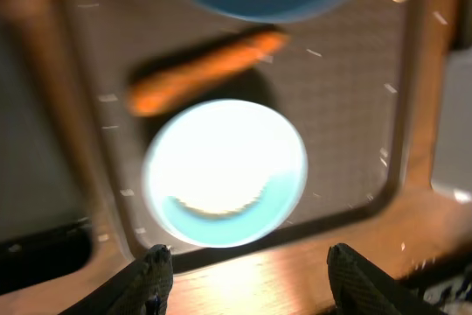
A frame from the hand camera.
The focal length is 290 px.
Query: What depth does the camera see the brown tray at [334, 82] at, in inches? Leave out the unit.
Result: 10.4
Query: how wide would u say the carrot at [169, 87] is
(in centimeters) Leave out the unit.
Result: 2.4
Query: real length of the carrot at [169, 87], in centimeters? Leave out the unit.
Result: 13.4
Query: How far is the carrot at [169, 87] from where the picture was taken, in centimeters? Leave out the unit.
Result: 19.8
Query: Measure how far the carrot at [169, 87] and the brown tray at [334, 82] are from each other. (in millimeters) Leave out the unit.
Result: 152
